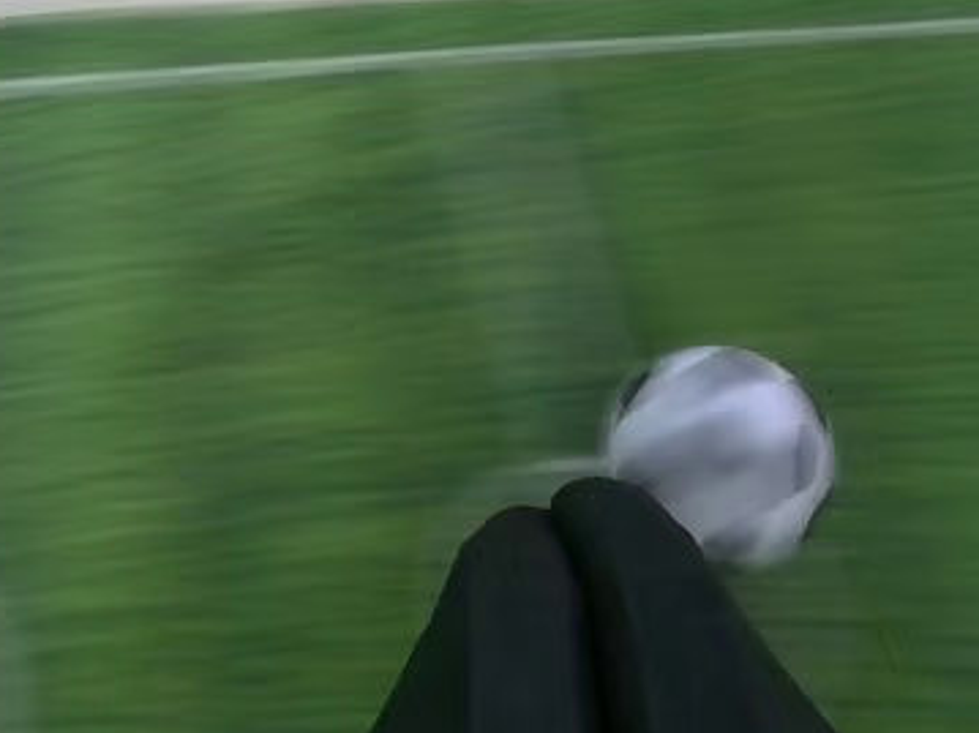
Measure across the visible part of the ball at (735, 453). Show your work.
Physical span: about 2.5 cm
Edge pixels: (641, 378), (814, 516)
Span in pixels = sqrt((814 - 641)^2 + (516 - 378)^2) = 221 px
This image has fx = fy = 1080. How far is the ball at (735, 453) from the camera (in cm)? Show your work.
Depth = focal length * physical span / span in pixels = 1080 * 2.5 / 221 = 12.2 cm
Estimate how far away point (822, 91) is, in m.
0.161
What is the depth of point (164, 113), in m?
0.150
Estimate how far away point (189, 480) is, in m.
0.122
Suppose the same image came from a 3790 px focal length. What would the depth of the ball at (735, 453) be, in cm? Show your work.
Depth = focal length * physical span / span in pixels = 3790 * 2.5 / 221 = 42.9 cm
